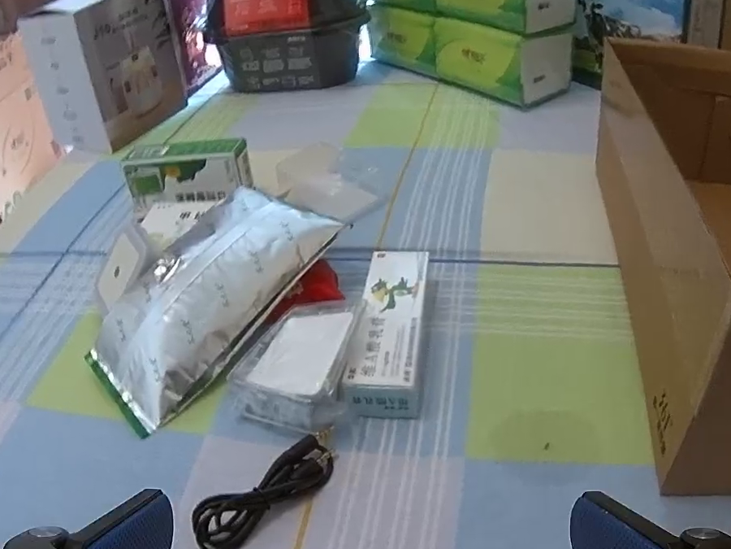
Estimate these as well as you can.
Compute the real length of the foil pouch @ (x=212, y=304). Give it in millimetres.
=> 169 mm.
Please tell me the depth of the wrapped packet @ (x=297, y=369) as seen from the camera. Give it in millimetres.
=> 324 mm.
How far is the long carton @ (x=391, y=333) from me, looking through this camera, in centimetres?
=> 35.2 cm.
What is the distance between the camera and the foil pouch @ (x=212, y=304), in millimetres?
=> 363 mm.
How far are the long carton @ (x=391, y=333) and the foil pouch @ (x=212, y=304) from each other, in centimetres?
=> 11.0 cm.
